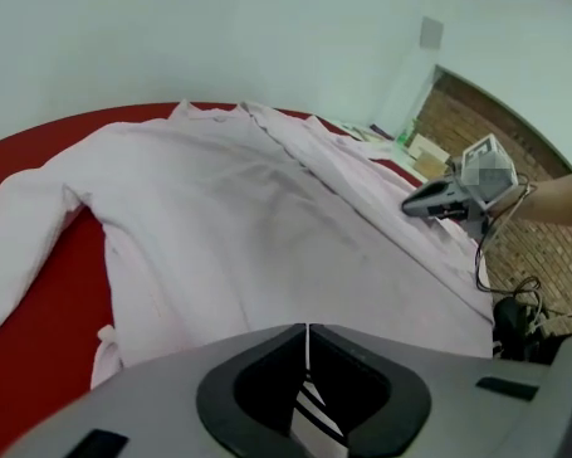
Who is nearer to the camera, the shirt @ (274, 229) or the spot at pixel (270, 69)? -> The shirt @ (274, 229)
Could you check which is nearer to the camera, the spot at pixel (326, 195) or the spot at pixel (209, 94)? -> The spot at pixel (326, 195)
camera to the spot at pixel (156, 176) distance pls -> 6.6 inches
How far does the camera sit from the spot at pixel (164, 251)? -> 4.7 inches
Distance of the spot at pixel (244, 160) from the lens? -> 9.6 inches
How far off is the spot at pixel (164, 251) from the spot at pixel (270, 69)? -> 26.3 inches
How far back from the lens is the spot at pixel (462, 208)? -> 9.2 inches
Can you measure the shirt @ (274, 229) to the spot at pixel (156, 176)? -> 5.1 inches
